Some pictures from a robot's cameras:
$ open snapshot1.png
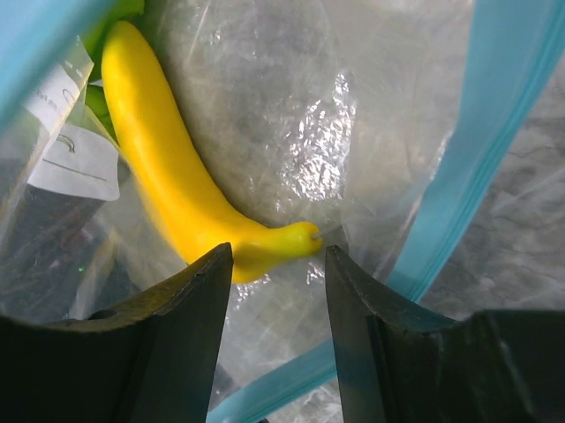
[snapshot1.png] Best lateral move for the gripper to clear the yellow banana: right.
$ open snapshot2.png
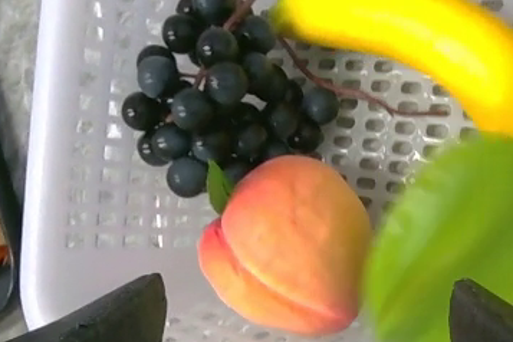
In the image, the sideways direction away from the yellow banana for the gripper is left.
